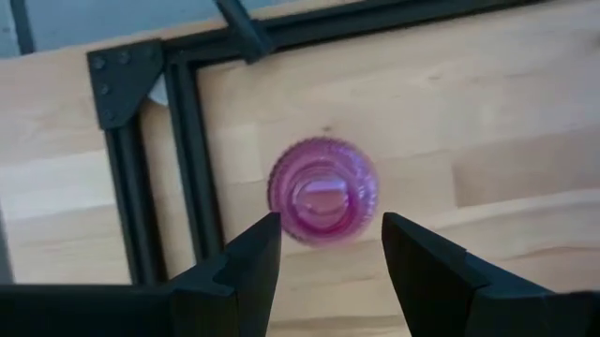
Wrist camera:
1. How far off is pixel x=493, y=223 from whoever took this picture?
238mm
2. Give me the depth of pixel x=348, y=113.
239mm
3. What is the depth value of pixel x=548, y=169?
233mm
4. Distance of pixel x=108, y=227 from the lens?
244mm
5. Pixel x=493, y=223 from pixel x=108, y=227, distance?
309mm
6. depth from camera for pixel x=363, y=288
242mm
